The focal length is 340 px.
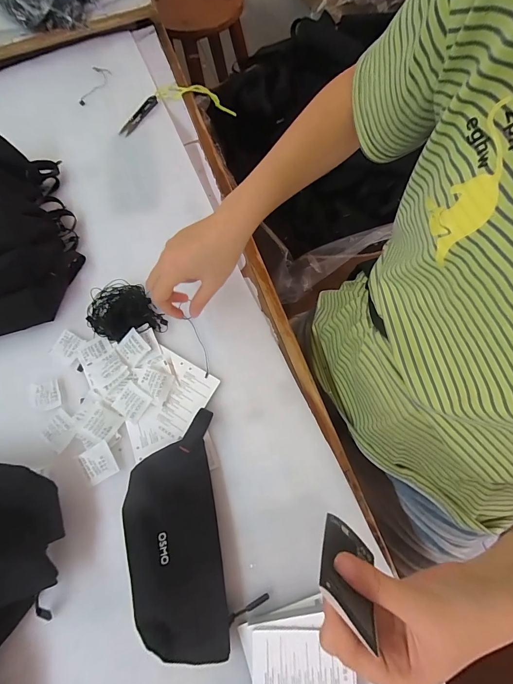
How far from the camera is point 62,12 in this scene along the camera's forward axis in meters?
0.584

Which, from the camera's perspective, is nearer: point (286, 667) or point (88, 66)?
point (286, 667)

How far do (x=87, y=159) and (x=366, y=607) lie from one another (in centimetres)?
66.3

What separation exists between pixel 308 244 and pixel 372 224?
0.156 meters

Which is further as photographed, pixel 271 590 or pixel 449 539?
pixel 449 539

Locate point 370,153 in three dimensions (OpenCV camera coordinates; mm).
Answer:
(118, -195, 332)

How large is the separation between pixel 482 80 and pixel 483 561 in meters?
0.331

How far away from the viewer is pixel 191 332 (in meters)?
0.445

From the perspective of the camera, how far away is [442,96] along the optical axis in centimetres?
21.9

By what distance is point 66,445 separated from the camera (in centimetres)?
41.7

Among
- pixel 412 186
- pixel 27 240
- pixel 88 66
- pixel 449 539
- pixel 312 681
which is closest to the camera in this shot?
pixel 412 186

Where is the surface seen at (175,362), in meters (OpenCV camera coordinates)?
(-0.102, 0.025, 0.435)

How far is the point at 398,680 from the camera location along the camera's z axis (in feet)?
0.705

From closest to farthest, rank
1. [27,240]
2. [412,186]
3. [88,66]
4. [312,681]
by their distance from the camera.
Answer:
[412,186], [312,681], [27,240], [88,66]

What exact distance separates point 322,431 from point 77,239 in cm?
43.9

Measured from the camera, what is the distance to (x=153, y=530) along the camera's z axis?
0.346m

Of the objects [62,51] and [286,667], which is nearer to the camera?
[286,667]

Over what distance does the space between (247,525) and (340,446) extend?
0.435 feet

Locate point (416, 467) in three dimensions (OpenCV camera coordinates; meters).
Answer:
(0.179, 0.138, 0.379)

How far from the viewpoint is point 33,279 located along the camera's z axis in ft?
1.466

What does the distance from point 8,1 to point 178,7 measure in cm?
48.1

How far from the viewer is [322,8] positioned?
84.3 cm

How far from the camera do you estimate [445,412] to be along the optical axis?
283 mm
